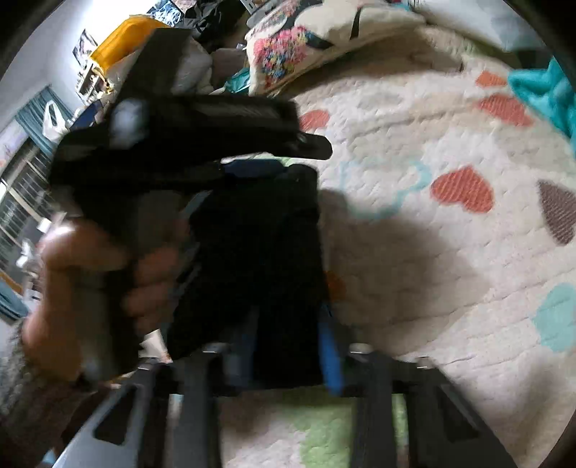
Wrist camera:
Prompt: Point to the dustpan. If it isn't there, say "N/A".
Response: N/A

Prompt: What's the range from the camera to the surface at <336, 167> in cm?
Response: About 23.4 cm.

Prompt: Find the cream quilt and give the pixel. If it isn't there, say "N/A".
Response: <450, 252>

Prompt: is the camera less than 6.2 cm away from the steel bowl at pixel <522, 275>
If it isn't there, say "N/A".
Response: N/A

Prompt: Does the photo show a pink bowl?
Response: No.

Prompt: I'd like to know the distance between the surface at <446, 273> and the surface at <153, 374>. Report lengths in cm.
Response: About 17.9 cm.

